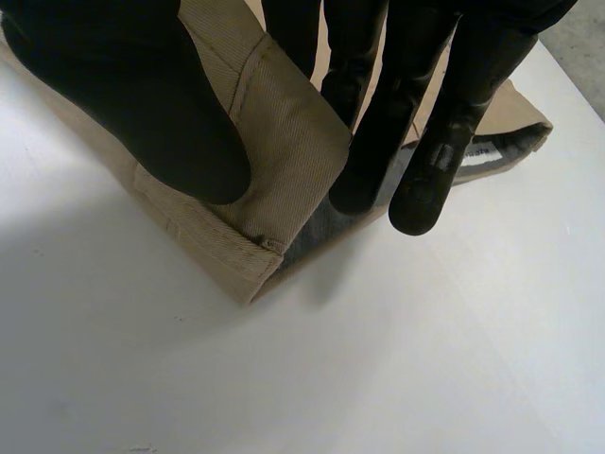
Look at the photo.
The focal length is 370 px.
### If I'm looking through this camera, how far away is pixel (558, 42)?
56.3 cm

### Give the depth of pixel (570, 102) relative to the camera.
52.4 cm

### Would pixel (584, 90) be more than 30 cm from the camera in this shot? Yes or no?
Yes

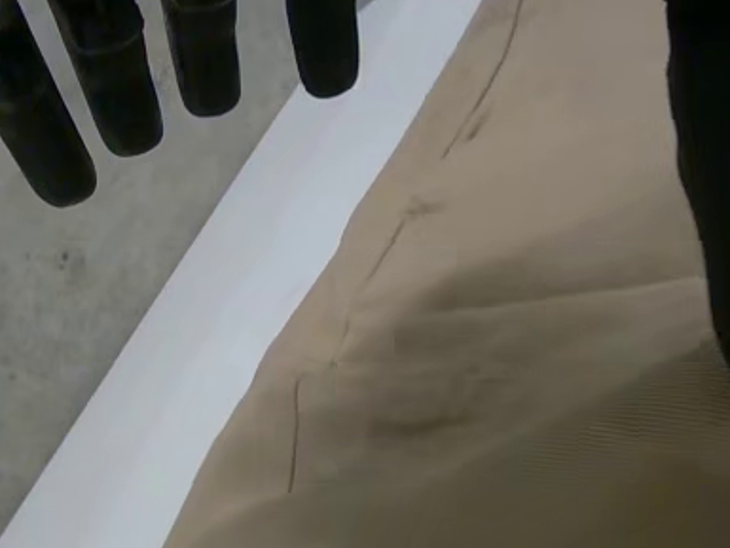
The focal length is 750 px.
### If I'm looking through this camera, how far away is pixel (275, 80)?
79.7 cm

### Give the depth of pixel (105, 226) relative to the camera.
60.4 cm

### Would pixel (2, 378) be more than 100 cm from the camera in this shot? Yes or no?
No

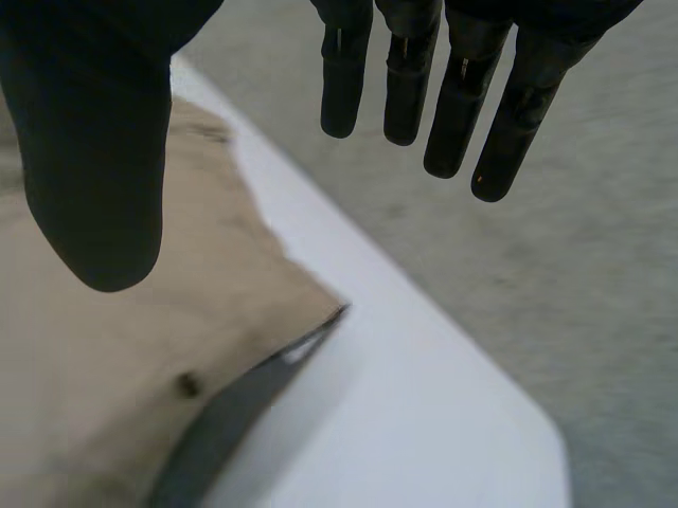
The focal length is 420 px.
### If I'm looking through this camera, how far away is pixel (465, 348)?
66.8 cm

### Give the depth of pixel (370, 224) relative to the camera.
73.9 cm

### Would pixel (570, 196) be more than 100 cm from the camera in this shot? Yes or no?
No

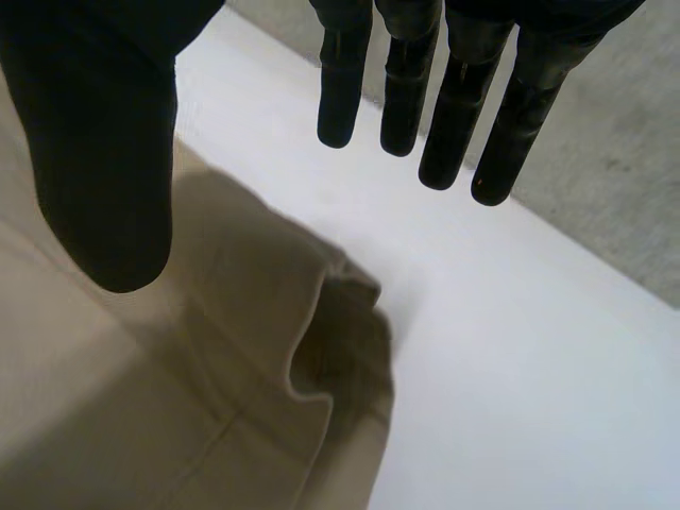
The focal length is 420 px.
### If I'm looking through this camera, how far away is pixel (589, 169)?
54.6 cm

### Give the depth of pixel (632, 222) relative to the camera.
54.6 cm

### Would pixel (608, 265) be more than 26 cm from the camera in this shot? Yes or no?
Yes

